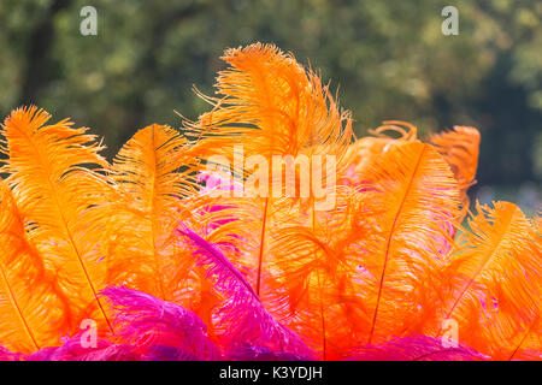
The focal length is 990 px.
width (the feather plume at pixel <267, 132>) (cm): 21.0
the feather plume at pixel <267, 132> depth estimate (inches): 56.2
